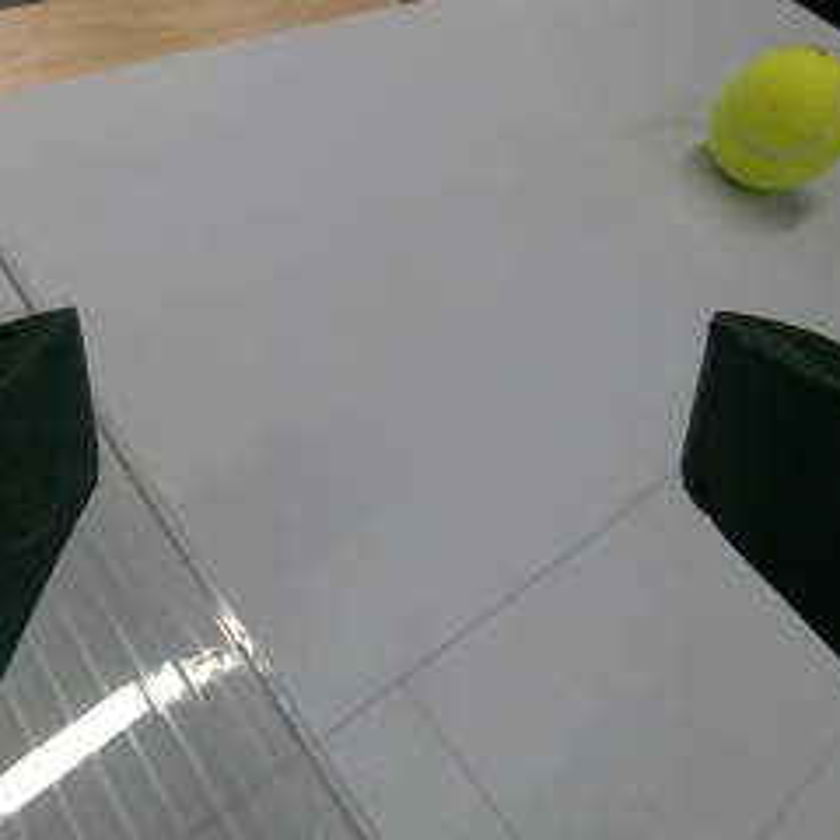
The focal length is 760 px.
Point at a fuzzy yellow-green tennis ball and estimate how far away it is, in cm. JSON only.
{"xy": [789, 106], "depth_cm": 35.1}
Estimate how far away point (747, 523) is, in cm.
9.3
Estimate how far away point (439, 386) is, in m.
0.280
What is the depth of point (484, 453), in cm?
26.7
